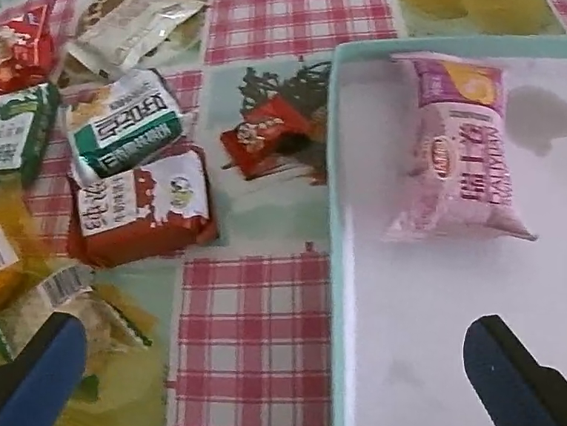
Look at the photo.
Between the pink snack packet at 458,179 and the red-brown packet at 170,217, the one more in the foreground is the pink snack packet.
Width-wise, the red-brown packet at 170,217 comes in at 0.04 m.
